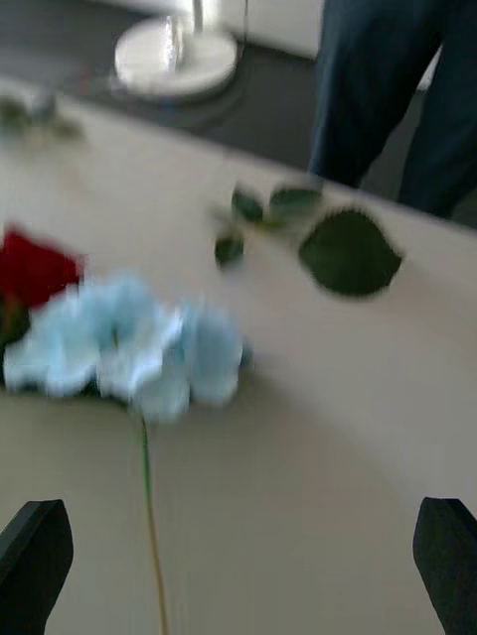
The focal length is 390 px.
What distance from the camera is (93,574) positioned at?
0.873 ft

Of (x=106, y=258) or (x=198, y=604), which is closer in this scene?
(x=198, y=604)

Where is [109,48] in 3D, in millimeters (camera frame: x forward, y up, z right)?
(1860, 1307, -596)

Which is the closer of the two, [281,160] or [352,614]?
[352,614]

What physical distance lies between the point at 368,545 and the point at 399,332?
178mm

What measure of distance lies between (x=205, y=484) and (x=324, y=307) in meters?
0.188

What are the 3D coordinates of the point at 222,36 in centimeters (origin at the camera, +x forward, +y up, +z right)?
(182.1, 133.5, -5.4)

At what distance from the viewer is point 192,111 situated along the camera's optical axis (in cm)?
164.5

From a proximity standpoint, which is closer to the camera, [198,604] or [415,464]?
[198,604]

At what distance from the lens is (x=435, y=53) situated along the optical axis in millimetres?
640

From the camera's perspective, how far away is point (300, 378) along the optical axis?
334 mm

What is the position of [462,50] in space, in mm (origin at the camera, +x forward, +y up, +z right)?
(584, 407, 346)

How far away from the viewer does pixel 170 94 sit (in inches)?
64.91

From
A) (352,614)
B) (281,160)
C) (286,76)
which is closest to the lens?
(352,614)

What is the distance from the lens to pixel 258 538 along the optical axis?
27.8cm

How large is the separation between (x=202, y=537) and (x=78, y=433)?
125 millimetres

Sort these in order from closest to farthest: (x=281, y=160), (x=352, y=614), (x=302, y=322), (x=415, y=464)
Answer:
1. (x=352, y=614)
2. (x=415, y=464)
3. (x=302, y=322)
4. (x=281, y=160)

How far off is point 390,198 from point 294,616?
4.735ft

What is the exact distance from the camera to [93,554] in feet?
0.892

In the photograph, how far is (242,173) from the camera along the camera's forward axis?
1.463ft

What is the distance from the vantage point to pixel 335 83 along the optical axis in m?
0.700

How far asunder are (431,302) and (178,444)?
0.876ft

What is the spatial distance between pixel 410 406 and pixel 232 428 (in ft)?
0.492
